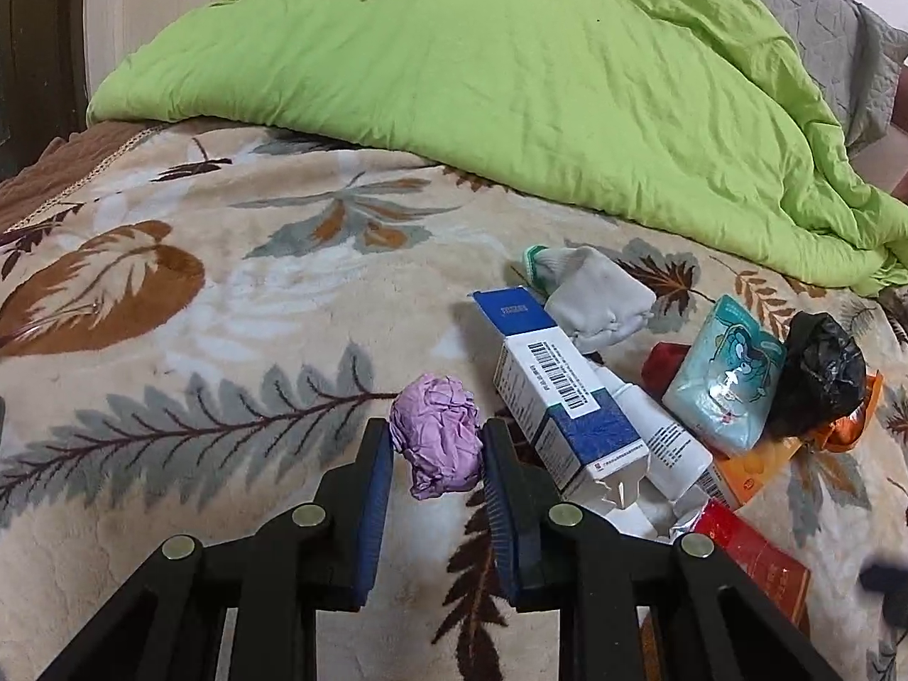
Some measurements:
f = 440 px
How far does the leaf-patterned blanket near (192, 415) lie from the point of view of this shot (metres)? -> 0.166
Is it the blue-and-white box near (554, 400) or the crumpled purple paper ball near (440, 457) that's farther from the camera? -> blue-and-white box
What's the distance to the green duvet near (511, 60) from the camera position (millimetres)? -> 384
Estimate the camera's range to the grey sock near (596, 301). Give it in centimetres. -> 20.7
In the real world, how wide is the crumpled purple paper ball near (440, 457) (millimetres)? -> 24
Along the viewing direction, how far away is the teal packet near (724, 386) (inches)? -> 6.8
